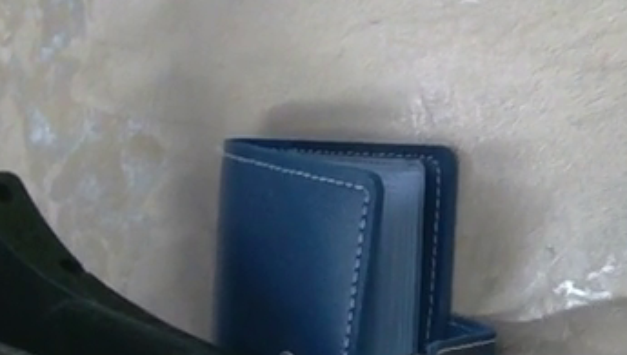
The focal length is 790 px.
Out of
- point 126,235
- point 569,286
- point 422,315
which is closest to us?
point 569,286

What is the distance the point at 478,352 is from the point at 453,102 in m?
0.062

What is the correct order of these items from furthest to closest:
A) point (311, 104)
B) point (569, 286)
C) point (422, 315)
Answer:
point (311, 104) → point (422, 315) → point (569, 286)

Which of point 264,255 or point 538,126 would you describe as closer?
point 538,126

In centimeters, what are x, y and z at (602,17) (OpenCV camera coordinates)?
(6.3, -3.5, 16.7)

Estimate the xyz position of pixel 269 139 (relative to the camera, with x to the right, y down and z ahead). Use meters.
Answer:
(-0.012, -0.012, 0.246)

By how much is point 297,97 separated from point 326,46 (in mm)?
18

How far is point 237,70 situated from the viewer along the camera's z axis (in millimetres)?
258

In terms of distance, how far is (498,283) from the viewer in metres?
0.186

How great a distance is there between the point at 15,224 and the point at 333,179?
100 mm

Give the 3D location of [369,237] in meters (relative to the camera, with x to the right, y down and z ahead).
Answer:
(0.013, 0.014, 0.184)

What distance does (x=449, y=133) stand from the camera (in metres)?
0.197

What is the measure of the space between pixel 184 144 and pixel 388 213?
11.3cm

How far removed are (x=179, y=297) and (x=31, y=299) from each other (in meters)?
0.065

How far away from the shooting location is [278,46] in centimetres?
24.5

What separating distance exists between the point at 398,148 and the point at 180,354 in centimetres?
7.5

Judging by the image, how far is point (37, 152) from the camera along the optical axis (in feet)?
1.164

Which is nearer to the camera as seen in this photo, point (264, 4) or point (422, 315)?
point (422, 315)

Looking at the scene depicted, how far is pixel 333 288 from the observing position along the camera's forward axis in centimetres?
19.0

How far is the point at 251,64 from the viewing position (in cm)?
25.3

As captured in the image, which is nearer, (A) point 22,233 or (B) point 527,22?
(B) point 527,22

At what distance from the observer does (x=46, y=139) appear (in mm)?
350

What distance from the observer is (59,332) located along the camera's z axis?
21.8 centimetres
